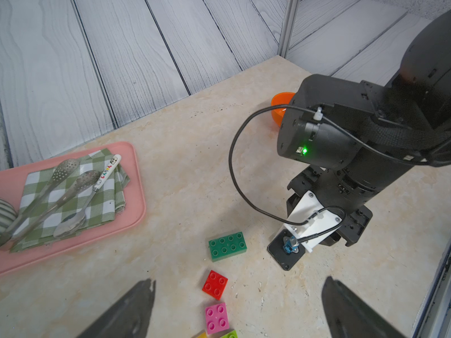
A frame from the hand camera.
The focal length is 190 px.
Should the hand be moved left or right to match up with the spoon at (75, 220)?
=> Left
How far must I push the gripper forward so the fingertips line up with the spoon at (75, 220)? A rough figure will do.
=> 20 cm
